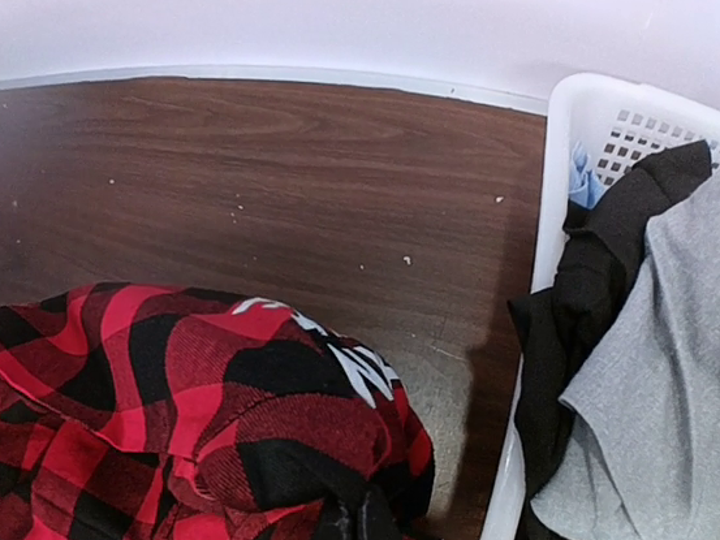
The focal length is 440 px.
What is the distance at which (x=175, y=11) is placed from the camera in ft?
1.178

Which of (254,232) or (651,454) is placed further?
(254,232)

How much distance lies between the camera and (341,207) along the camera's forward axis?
0.329 meters

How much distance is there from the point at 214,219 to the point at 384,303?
0.151 meters

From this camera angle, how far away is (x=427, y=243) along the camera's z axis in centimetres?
31.3

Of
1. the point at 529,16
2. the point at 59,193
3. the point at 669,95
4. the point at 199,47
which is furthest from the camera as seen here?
the point at 199,47

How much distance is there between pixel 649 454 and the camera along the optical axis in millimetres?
129

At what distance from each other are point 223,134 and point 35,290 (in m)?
0.227

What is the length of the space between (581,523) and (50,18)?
644 millimetres

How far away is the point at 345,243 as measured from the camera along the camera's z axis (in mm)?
318

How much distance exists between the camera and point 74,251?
0.338 metres

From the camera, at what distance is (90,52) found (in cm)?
42.4

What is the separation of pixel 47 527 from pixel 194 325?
8.34 inches

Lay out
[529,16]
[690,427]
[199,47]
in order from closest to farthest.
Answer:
[690,427], [529,16], [199,47]

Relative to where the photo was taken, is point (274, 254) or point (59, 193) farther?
point (59, 193)

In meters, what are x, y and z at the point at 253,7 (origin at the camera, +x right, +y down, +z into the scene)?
(-0.096, -0.241, 0.347)

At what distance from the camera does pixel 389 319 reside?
0.964ft

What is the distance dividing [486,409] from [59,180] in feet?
1.454

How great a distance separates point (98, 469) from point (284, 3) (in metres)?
0.399

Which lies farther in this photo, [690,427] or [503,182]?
[503,182]

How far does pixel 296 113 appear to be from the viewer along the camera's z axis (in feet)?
1.216

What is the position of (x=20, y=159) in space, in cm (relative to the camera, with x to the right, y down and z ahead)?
(-39.6, -13.0, 39.8)

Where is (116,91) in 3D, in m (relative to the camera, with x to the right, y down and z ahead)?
(-0.272, -0.201, 0.415)
